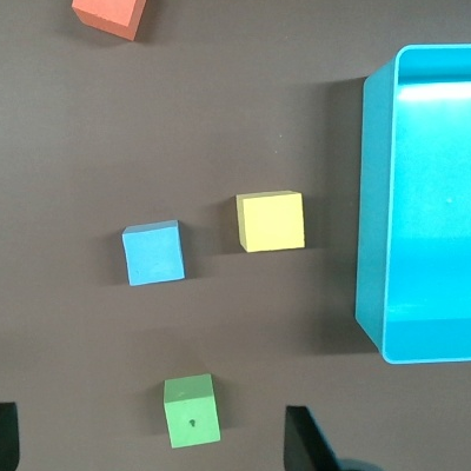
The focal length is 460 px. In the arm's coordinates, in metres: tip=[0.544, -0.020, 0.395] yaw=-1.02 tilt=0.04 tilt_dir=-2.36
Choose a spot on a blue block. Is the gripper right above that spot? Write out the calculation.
Blue block: pixel (152, 245)
Spot straight below the gripper: (169, 257)
Gap right in the picture ≈ -0.018 m
Gap up in the picture ≈ 0.012 m
Picture right, in the arm's axes = (cos(yaw), sin(yaw)) = (cos(-1.02), sin(-1.02)) = (0.523, -0.852)
Picture up, in the arm's axes = (-sin(yaw), cos(yaw)) = (0.852, 0.523)
Move = gap right × picture right + gap up × picture up = -0.018 × (0.523, -0.852) + 0.012 × (0.852, 0.523) = (0.001, 0.022) m
Target = tip + move = (0.544, -0.020) + (0.001, 0.022) = (0.545, 0.002) m
Length of the move = √(0.001² + 0.022²) = 0.022 m
Lined up (within 0.02 m)? 0.022 ≥ 0.02, so no
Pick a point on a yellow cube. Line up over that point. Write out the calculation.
Yellow cube: pixel (270, 216)
Spot straight below the gripper: (169, 257)
Gap right in the picture ≈ 0.108 m
Gap up in the picture ≈ 0.043 m
Picture right, in the arm's axes = (cos(yaw), sin(yaw)) = (cos(-1.02), sin(-1.02)) = (0.523, -0.852)
Picture up, in the arm's axes = (-sin(yaw), cos(yaw)) = (0.852, 0.523)
Move = gap right × picture right + gap up × picture up = 0.108 × (0.523, -0.852) + 0.043 × (0.852, 0.523) = (0.093, -0.070) m
Target = tip + move = (0.544, -0.020) + (0.093, -0.070) = (0.637, -0.090) m
Length of the move = √(0.093² + (-0.070)²) = 0.116 m
Lined up before moving (within 0.02 m)? 0.116 ≥ 0.02, so no
